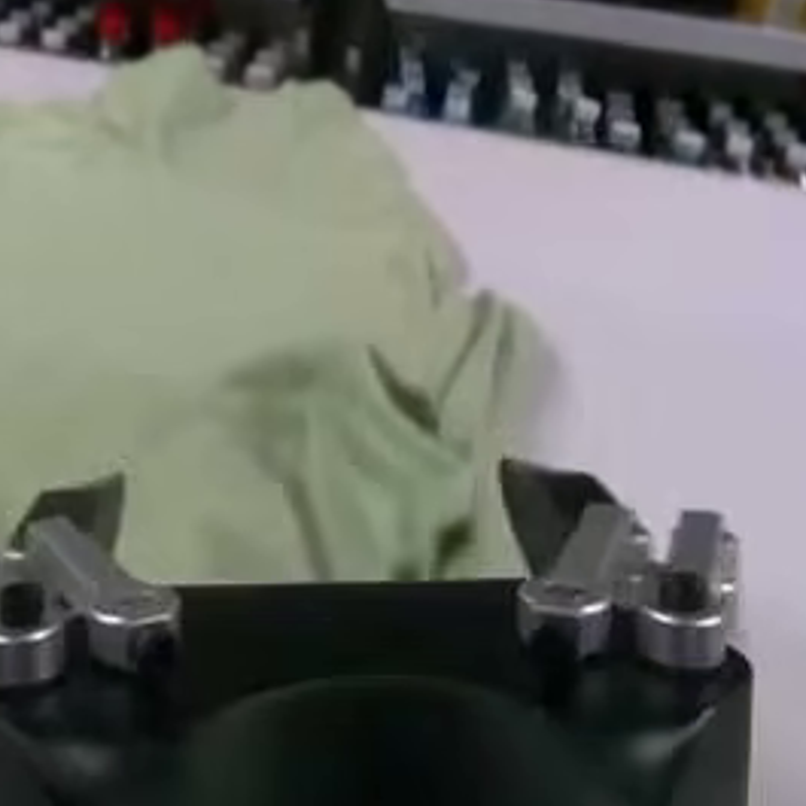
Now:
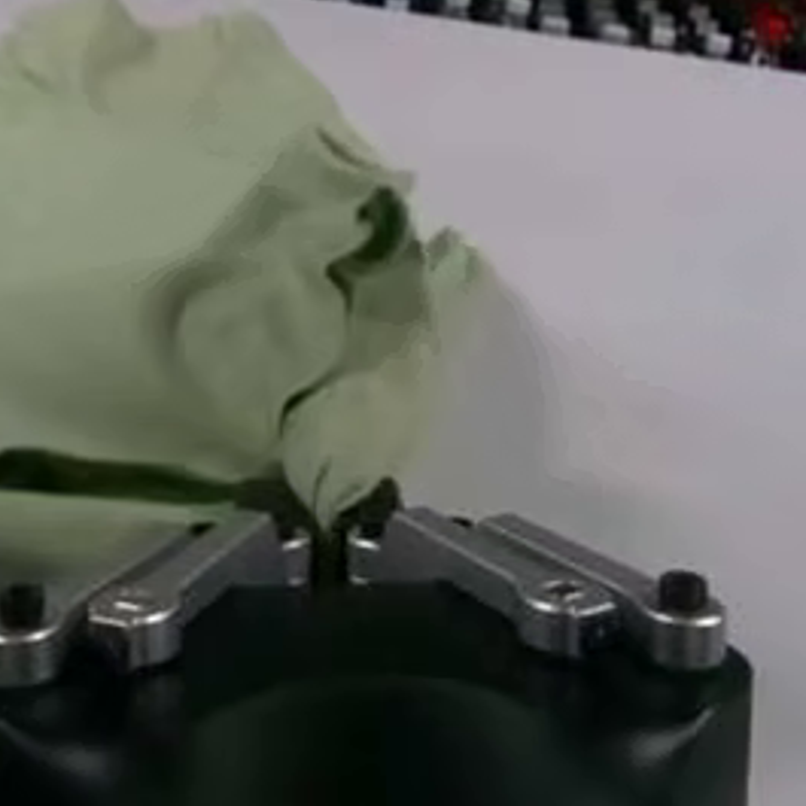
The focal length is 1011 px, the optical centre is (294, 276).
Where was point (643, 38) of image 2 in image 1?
[717, 147]
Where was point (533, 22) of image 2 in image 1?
[602, 129]
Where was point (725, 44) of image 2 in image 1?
out of view
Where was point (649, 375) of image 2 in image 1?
out of view
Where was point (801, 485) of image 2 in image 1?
out of view
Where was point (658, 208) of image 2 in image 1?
out of view
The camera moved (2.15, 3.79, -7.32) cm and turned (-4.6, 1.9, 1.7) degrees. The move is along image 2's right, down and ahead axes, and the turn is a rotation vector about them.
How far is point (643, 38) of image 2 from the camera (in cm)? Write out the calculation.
Match in image 1: (717, 147)
Lens distortion: small
With the camera's turn undone = (717, 147) rotated by (4.6, -1.9, -1.7) degrees = (679, 54)
Disparity in x = 679 - 643 = 36 px
Pixels from centre = 679 - 294 = 385 px
Depth = (focal length * move right - pixels from centre * move ahead) / disparity = (1011 * 2.15 - 385 * (-7.32)) / 36 = (2173.65 - (-2818.2)) / 36 = 4991.85 / 36 = 138.7 cm
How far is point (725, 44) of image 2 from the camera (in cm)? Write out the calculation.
Match in image 1: out of view, so can't triangulate
Depth by eye: about 135.2 cm
